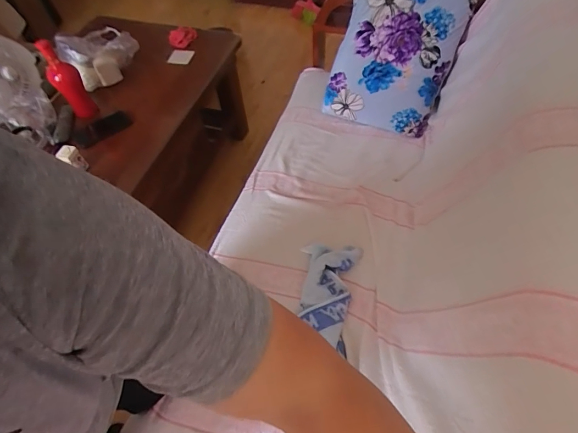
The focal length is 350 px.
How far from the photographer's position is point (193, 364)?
0.194 m

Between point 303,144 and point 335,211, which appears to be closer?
point 335,211

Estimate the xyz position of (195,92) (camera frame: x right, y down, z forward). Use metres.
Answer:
(-0.319, -0.427, 1.200)

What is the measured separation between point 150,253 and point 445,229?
72.7cm

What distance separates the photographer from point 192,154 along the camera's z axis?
1239 mm

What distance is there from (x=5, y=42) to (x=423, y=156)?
4.290 ft

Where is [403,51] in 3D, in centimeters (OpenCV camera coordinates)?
(35.8, -51.6, 109.8)

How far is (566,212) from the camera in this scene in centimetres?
51.4

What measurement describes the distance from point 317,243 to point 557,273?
54.5 centimetres

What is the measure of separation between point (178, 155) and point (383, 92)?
0.736 metres

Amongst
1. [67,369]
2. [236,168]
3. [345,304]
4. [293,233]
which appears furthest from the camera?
[236,168]

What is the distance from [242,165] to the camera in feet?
5.536

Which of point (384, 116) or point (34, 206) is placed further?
point (384, 116)

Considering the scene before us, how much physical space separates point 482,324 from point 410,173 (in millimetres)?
660

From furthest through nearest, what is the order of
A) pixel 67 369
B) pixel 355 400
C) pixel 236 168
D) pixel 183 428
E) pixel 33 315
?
pixel 236 168, pixel 183 428, pixel 355 400, pixel 67 369, pixel 33 315

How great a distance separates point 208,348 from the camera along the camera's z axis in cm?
19.6

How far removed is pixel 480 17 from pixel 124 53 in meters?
1.153

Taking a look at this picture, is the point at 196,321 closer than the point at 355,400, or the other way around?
the point at 196,321

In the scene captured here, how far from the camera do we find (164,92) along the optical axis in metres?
1.249

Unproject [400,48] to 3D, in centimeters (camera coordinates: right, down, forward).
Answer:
(35.0, -52.5, 109.5)

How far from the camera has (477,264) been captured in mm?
656

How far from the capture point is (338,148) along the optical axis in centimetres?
115.1

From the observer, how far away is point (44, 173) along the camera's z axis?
16.4 centimetres
